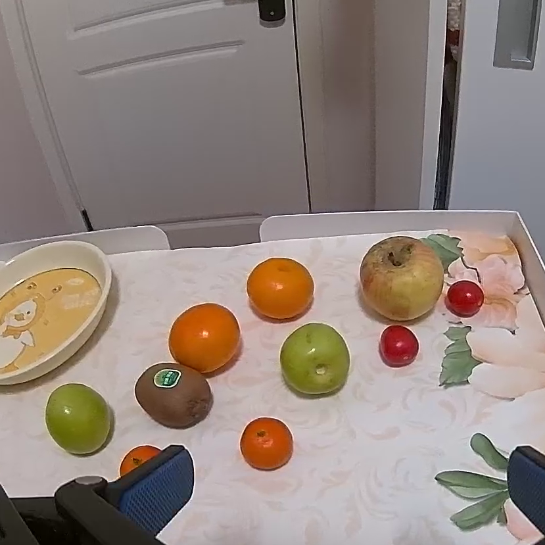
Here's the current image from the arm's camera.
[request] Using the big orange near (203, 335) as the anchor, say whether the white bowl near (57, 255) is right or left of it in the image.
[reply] Left
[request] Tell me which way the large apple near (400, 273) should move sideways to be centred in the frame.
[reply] Left
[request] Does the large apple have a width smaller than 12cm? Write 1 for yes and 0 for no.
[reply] 1
